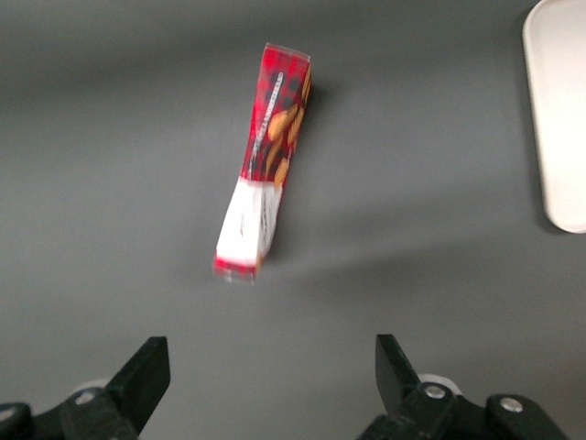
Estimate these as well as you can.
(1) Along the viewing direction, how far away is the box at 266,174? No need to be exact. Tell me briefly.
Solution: Looks like 34 centimetres.
